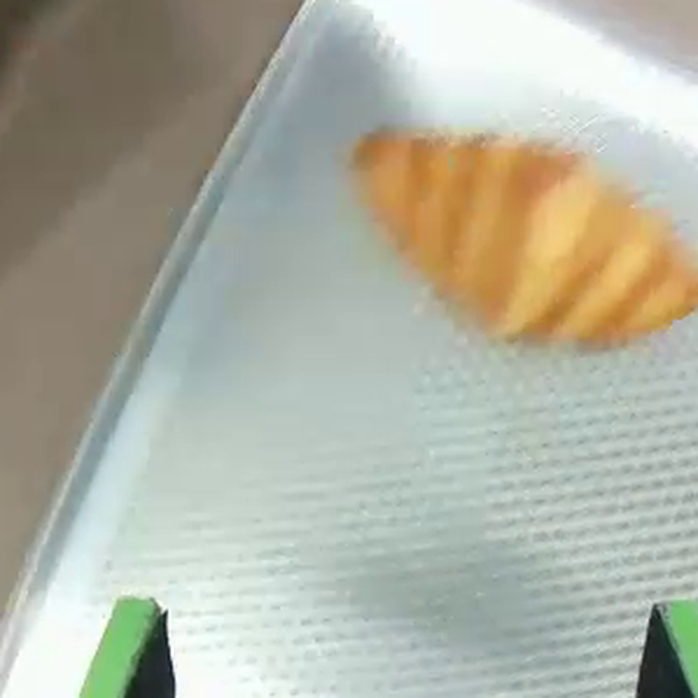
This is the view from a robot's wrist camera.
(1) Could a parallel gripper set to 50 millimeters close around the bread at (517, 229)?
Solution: no
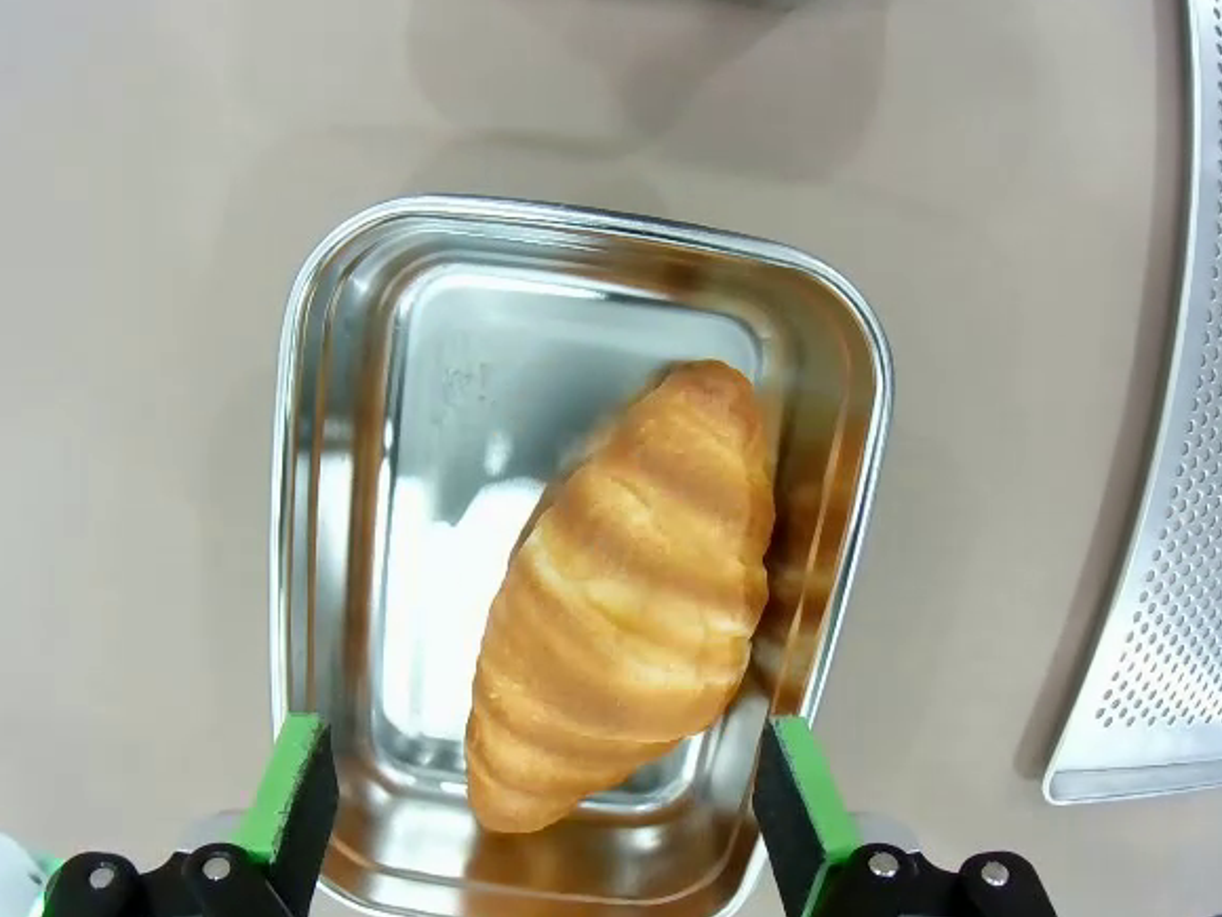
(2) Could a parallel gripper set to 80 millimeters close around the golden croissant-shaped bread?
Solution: yes
